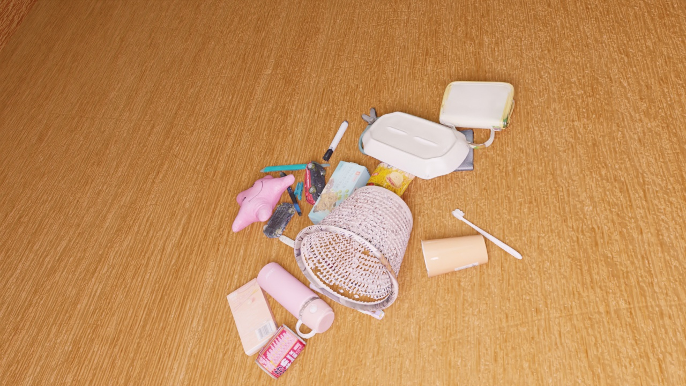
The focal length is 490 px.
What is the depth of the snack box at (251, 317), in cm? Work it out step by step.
Edges: (241, 286), (263, 347)
Actual span across the line of sight ≈ 14.5 cm
Span in pixels = sqrt((263 - 241)^2 + (347 - 286)^2) = 65 px
Depth = focal length * actual span / span in pixels = 490 * 14.5 / 65 = 109.3 cm
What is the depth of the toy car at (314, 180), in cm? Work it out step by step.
Edges: (313, 161), (312, 205)
Actual span across the line of sight ≈ 11.1 cm
Span in pixels = sqrt((313 - 312)^2 + (205 - 161)^2) = 44 px
Depth = focal length * actual span / span in pixels = 490 * 11.1 / 44 = 123.6 cm
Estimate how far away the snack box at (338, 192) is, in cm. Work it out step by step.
Edges: (354, 162), (316, 224)
Actual span across the line of sight ≈ 17.5 cm
Span in pixels = sqrt((354 - 316)^2 + (224 - 162)^2) = 73 px
Depth = focal length * actual span / span in pixels = 490 * 17.5 / 73 = 117.5 cm
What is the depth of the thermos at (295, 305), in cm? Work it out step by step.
Edges: (268, 263), (324, 332)
Actual span across the line of sight ≈ 19.2 cm
Span in pixels = sqrt((324 - 268)^2 + (332 - 263)^2) = 89 px
Depth = focal length * actual span / span in pixels = 490 * 19.2 / 89 = 105.7 cm
